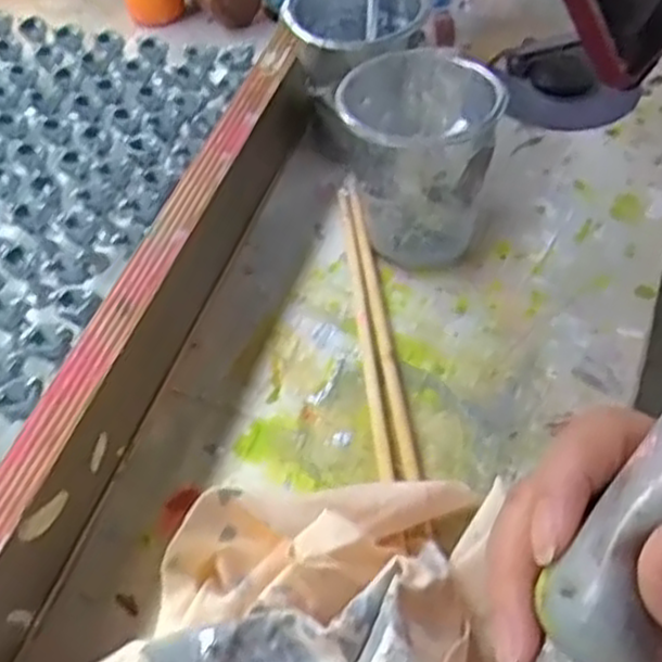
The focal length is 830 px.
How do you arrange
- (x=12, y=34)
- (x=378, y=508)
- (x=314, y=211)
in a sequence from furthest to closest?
1. (x=12, y=34)
2. (x=314, y=211)
3. (x=378, y=508)

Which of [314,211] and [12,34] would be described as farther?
[12,34]

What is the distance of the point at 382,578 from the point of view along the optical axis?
258mm

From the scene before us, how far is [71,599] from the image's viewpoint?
28.4 centimetres

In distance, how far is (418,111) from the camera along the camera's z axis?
36.1 cm

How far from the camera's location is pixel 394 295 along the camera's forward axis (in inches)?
14.40

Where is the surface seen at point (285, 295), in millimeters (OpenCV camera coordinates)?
(-20, -16, 372)

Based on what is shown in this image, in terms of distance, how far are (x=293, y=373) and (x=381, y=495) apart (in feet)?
0.245

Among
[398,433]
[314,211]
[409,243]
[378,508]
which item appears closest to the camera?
[378,508]

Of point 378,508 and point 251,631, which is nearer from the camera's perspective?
point 251,631

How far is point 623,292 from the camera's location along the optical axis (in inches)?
14.26

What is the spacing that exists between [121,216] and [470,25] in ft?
0.760

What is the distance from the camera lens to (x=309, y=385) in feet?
1.112

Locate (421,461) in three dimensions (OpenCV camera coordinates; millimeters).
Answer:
(34, 49, 315)

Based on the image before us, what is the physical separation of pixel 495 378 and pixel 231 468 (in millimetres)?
111

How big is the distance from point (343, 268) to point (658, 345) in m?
1.258

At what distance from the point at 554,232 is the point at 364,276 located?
0.092 meters

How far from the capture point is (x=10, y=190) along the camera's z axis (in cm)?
38.3

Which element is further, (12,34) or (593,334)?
(12,34)

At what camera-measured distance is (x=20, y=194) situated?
0.382 meters

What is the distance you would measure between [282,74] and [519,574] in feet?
0.878

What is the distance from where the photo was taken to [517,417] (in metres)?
0.325

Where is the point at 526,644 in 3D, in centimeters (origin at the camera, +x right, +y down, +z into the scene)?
(4.9, 7.8, 21.4)
